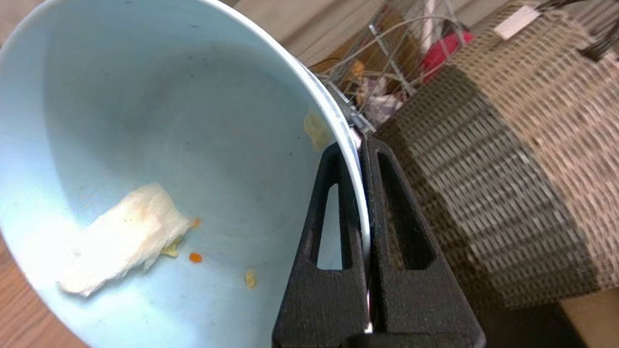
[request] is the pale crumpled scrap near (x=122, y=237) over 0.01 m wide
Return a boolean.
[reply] True
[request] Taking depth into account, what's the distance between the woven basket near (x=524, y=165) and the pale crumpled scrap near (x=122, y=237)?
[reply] 0.446 m
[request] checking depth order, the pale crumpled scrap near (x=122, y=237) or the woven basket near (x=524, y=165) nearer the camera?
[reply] The pale crumpled scrap
